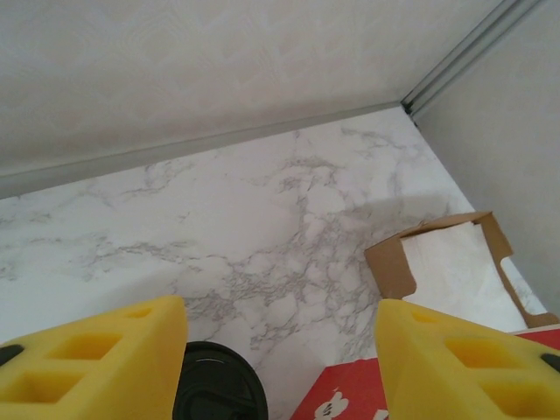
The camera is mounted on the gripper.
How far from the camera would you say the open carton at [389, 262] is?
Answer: It's roughly 37.0 cm from the lens.
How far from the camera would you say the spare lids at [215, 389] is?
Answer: It's roughly 20.5 cm from the lens.
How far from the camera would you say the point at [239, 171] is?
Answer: It's roughly 38.2 cm from the lens.
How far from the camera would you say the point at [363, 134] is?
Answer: It's roughly 51.3 cm from the lens.
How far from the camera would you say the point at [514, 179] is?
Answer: It's roughly 56.2 cm from the lens.
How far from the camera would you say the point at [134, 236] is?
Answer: It's roughly 30.1 cm from the lens.
